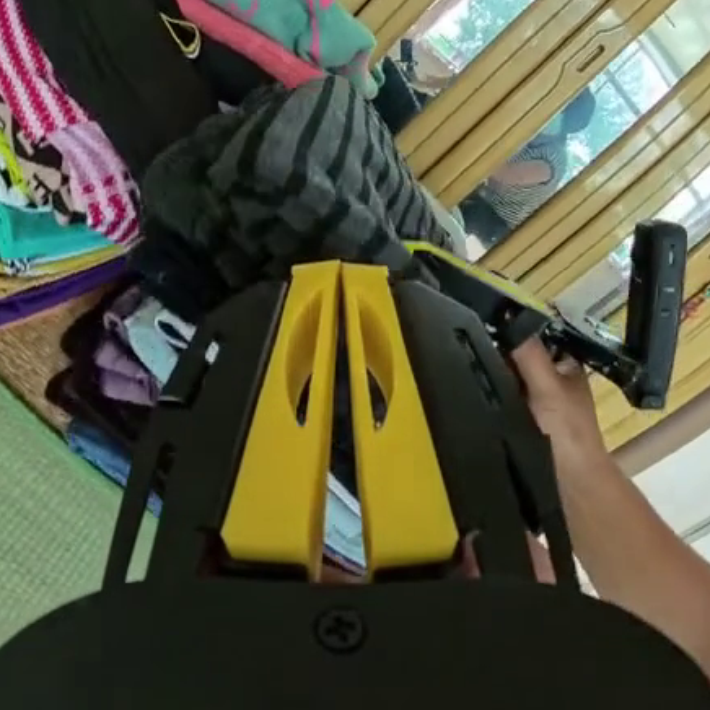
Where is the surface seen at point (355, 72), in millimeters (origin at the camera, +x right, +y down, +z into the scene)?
(2, -419, 597)

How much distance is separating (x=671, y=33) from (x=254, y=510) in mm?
1218

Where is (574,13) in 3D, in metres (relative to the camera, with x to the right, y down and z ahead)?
(0.482, -0.709, 0.731)

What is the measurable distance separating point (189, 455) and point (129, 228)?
28.7cm

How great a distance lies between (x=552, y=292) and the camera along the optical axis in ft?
3.87

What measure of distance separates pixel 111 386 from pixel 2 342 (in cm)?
15.3

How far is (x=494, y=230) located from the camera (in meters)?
1.14

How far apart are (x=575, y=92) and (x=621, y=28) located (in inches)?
7.30

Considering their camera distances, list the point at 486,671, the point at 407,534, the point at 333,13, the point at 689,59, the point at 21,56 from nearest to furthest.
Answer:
1. the point at 486,671
2. the point at 407,534
3. the point at 21,56
4. the point at 333,13
5. the point at 689,59

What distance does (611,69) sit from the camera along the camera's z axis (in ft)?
2.63

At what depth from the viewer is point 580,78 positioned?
2.681 ft

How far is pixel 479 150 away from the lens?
38.11 inches

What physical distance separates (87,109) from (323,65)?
1.389 feet

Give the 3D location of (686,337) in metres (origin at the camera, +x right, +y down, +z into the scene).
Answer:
(0.984, -0.019, 1.156)

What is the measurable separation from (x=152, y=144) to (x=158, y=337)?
150 millimetres

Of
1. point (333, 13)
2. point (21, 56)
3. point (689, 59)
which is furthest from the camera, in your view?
point (689, 59)

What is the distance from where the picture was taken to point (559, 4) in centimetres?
72.6

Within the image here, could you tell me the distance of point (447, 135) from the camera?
0.96 meters

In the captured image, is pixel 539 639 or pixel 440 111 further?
pixel 440 111

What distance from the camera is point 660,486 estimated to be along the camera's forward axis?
149.4 cm

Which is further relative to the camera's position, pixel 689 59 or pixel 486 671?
pixel 689 59

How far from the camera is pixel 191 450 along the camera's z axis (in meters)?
0.08
